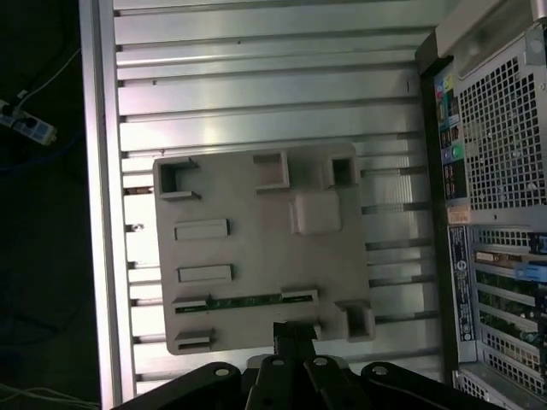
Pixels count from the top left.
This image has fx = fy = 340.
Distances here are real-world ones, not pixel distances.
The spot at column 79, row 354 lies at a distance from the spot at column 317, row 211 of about one thousand two hundred seventy-seven millimetres.
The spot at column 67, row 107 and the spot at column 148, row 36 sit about one thousand twenty-seven millimetres from each other.
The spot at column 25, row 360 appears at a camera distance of one thousand one hundred fifty-two millimetres.
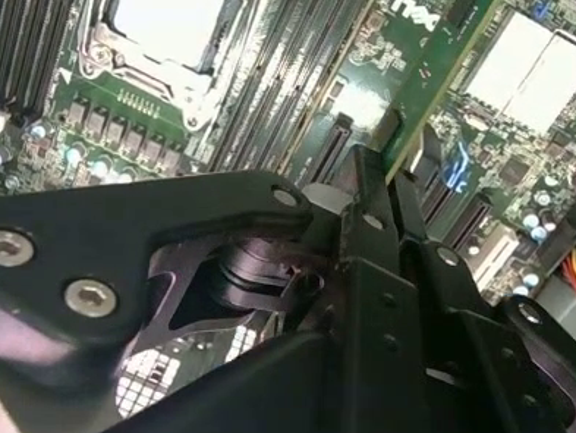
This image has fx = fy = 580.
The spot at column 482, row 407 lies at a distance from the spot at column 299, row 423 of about twenty-nine millimetres.
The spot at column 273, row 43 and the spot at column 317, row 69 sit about twenty-four millimetres from each other.
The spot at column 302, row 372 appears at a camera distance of eighty-one millimetres.
